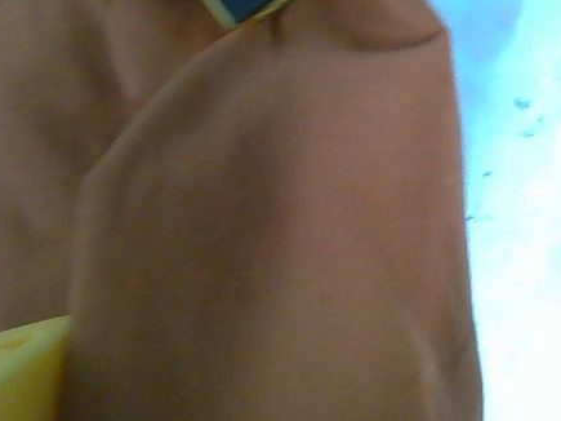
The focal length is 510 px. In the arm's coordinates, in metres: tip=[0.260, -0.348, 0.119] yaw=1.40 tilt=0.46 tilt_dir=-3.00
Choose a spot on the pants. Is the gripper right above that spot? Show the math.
Pants: at (281, 258)
Spot straight below the gripper: (374, 294)
Offset right in the image ≈ -0.023 m
Offset up in the image ≈ 0.009 m
Image right, in the arm's axes = (cos(yaw), sin(yaw)) = (cos(1.40), sin(1.40)) = (0.170, 0.985)
Image up, in the arm's axes = (-sin(yaw), cos(yaw)) = (-0.985, 0.170)
Move = offset right × image right + offset up × image up = -0.023 × (0.170, 0.985) + 0.009 × (-0.985, 0.170) = (-0.013, -0.021) m
Goal = tip + move = (0.260, -0.348) + (-0.013, -0.021) = (0.247, -0.369) m
Length of the move = √((-0.013)² + (-0.021)²) = 0.025 m
Lined up (within 0.02 m)? 0.025 ≥ 0.02, so no
